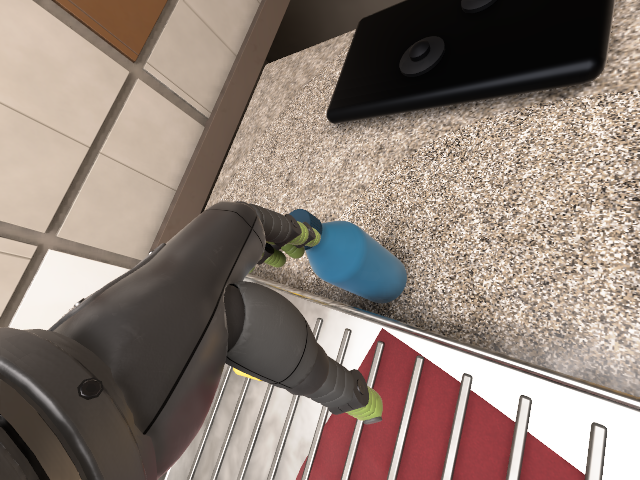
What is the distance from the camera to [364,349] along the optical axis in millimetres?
385

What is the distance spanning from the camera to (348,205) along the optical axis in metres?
0.493

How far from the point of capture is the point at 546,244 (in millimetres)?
316

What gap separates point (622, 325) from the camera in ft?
0.862

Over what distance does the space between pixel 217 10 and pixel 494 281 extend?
1057 mm

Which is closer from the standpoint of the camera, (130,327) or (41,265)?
(130,327)

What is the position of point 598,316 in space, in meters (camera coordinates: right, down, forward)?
(0.262, 0.072, 0.274)

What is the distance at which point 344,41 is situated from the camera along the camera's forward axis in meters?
0.666

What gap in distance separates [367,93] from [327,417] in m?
0.512

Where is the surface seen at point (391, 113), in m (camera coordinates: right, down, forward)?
(0.121, -0.214, 0.491)

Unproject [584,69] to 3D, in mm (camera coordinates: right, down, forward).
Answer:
(299, -193, 328)

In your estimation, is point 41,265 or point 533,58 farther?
point 41,265

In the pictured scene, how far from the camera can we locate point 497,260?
1.107 ft

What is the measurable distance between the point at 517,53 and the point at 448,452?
0.479 m

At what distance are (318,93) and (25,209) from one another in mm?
679

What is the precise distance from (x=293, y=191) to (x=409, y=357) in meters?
0.374

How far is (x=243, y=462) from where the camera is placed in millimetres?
423

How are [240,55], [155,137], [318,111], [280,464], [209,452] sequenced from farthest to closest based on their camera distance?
[240,55], [155,137], [318,111], [209,452], [280,464]

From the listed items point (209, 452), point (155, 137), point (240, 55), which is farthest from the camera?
point (240, 55)

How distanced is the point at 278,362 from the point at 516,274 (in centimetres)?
32.1

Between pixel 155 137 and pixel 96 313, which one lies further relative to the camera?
pixel 155 137

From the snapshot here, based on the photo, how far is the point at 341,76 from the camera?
0.569 meters

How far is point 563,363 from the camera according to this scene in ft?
0.906
